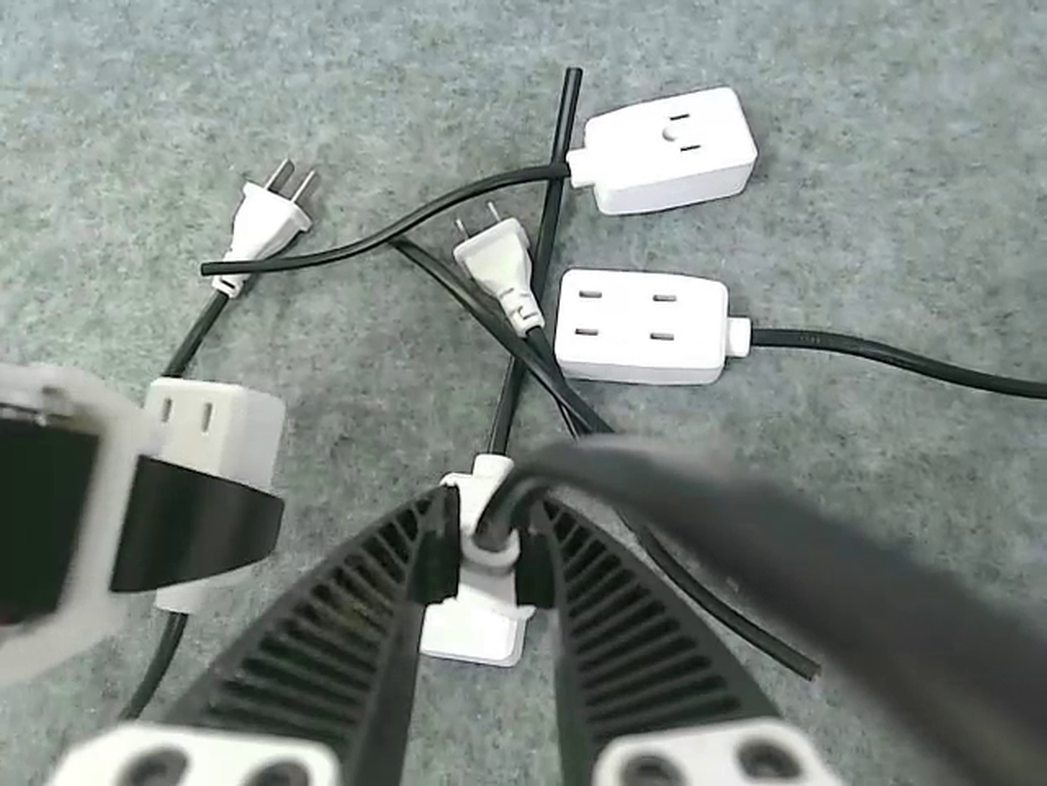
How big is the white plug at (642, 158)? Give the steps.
Actual size ~ 5.6 cm
Endpoints: (571, 173), (750, 136)
Apparent size = sqrt((750 - 571)**2 + (173 - 136)**2) = 183 px
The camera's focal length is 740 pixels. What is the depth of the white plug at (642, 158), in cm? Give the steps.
Depth = focal length * actual size / apparent size = 740 * 5.6 / 183 = 22.6 cm
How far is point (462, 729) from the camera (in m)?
0.207
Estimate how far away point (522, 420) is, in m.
0.232
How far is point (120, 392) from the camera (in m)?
0.257
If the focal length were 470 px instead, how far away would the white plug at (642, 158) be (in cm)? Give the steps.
Depth = focal length * actual size / apparent size = 470 * 5.6 / 183 = 14.4 cm
